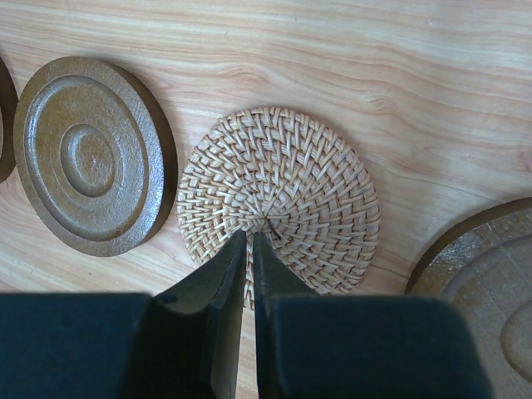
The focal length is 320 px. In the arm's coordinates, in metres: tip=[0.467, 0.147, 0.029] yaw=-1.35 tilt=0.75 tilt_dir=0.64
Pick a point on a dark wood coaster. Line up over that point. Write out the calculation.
Dark wood coaster: pixel (477, 266)
Going straight down, the gripper lands at: (250, 239)
Error right in the image ~ 0.091 m
Error up in the image ~ 0.000 m
Image right, in the arm's axes = (cos(yaw), sin(yaw)) = (cos(-1.35), sin(-1.35)) = (0.219, -0.976)
Image up, in the arm's axes = (-sin(yaw), cos(yaw)) = (0.976, 0.219)
Move = error right * image right + error up * image up = 0.091 * (0.219, -0.976) + 0.000 * (0.976, 0.219) = (0.020, -0.089) m
Goal = tip + move = (0.467, 0.147) + (0.020, -0.089) = (0.487, 0.058) m
Length of the move = sqrt(0.020**2 + (-0.089)**2) = 0.091 m
Lined up before moving (within 0.02 m)? 0.091 >= 0.02, so no
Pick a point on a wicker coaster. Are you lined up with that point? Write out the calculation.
Wicker coaster: pixel (272, 172)
Going straight down, the gripper lands at: (250, 239)
Error right in the image ~ 0.010 m
Error up in the image ~ 0.032 m
Image right, in the arm's axes = (cos(yaw), sin(yaw)) = (cos(-1.35), sin(-1.35)) = (0.219, -0.976)
Image up, in the arm's axes = (-sin(yaw), cos(yaw)) = (0.976, 0.219)
Move = error right * image right + error up * image up = 0.010 * (0.219, -0.976) + 0.032 * (0.976, 0.219) = (0.033, -0.003) m
Goal = tip + move = (0.467, 0.147) + (0.033, -0.003) = (0.500, 0.144) m
Length of the move = sqrt(0.033**2 + (-0.003)**2) = 0.033 m
Lined up (within 0.02 m)? 0.033 >= 0.02, so no
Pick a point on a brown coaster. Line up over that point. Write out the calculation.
Brown coaster: pixel (95, 147)
Going straight down, the gripper lands at: (250, 239)
Error right in the image ~ -0.092 m
Error up in the image ~ 0.041 m
Image right, in the arm's axes = (cos(yaw), sin(yaw)) = (cos(-1.35), sin(-1.35)) = (0.219, -0.976)
Image up, in the arm's axes = (-sin(yaw), cos(yaw)) = (0.976, 0.219)
Move = error right * image right + error up * image up = -0.092 * (0.219, -0.976) + 0.041 * (0.976, 0.219) = (0.020, 0.099) m
Goal = tip + move = (0.467, 0.147) + (0.020, 0.099) = (0.487, 0.246) m
Length of the move = sqrt(0.020**2 + 0.099**2) = 0.101 m
Lined up before moving (within 0.02 m)? 0.101 >= 0.02, so no
